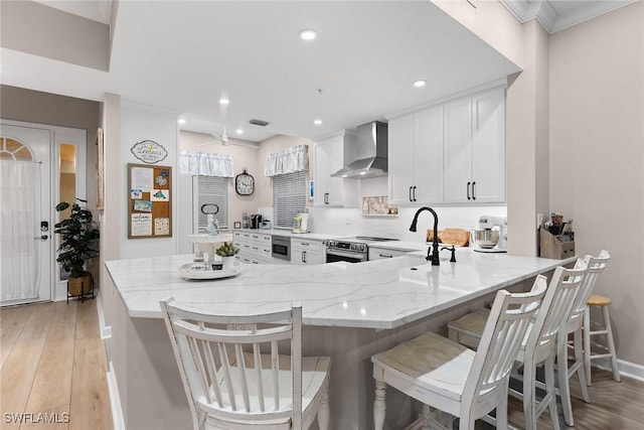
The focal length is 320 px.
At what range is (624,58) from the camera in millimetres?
2475

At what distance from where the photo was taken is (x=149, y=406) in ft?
4.66

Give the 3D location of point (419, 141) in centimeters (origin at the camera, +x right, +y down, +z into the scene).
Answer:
(109, -82, 357)

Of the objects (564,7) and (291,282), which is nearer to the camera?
(291,282)

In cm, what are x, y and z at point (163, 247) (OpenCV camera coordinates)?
(-186, 38, 373)

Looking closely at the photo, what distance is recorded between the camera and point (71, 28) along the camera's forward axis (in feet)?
8.68

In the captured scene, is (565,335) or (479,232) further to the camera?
(479,232)

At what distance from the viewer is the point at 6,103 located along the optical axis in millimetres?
4129

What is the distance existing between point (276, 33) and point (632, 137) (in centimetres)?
277

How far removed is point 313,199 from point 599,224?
145 inches

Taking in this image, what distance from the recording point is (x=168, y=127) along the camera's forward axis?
376 centimetres

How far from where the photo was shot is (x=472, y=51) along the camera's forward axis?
2371mm

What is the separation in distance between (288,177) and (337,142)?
1671 mm

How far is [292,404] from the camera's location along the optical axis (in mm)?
970

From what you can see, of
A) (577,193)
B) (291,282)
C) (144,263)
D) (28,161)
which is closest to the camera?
(291,282)

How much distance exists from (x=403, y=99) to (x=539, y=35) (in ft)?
4.03

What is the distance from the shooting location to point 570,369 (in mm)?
2066

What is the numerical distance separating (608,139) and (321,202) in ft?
11.1

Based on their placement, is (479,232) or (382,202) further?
(382,202)

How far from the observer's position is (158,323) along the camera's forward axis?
4.66ft

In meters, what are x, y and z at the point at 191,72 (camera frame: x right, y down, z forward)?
(-1.12, -1.22, 2.72)

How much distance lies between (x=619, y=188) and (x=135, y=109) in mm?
4619

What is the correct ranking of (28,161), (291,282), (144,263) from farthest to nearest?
(28,161) → (144,263) → (291,282)
